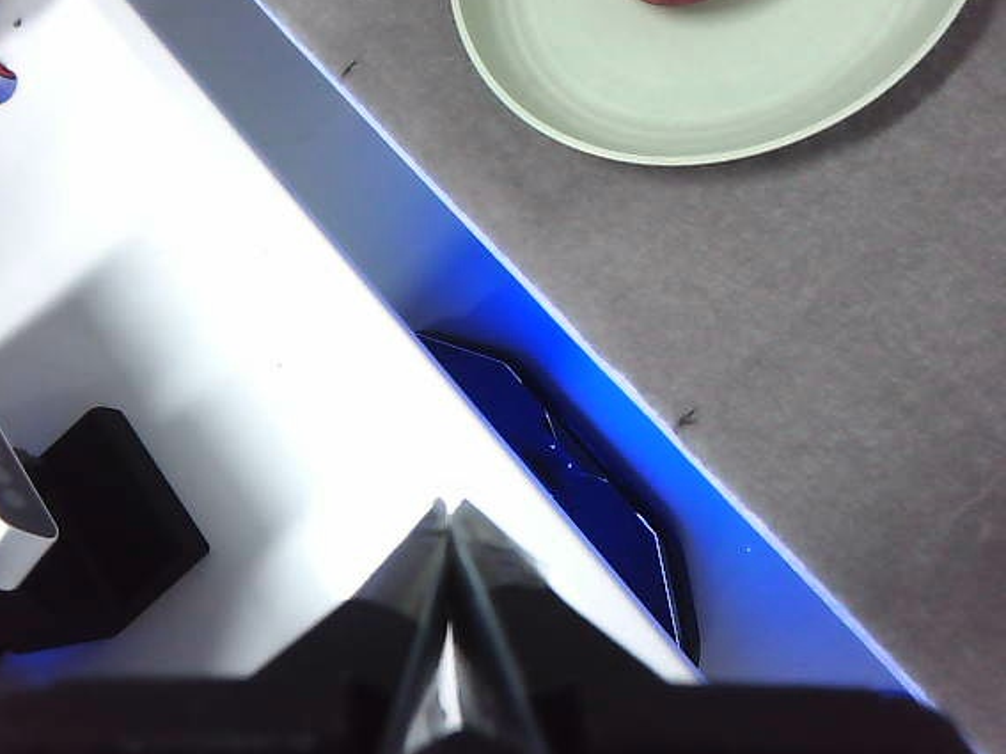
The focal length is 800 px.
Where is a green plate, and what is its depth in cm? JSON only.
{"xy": [723, 71], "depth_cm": 31.8}
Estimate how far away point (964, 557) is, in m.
0.268
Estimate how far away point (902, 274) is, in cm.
28.8
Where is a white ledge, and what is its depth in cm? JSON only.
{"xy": [137, 355], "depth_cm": 38.0}
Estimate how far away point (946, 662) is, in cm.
26.5
